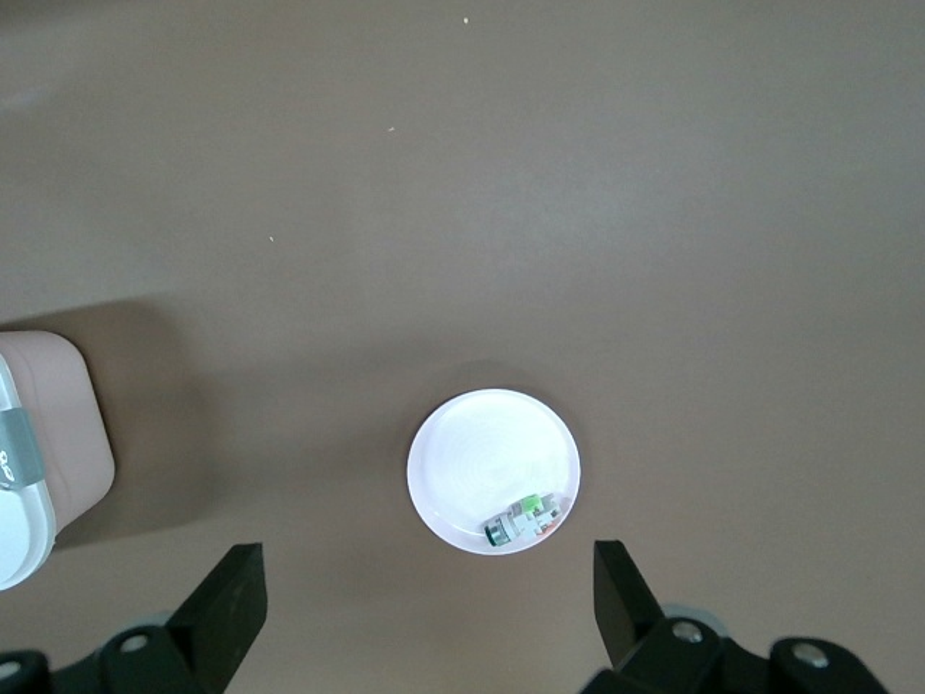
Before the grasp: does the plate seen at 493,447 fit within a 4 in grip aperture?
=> Nope
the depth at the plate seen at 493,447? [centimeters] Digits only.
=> 60.7
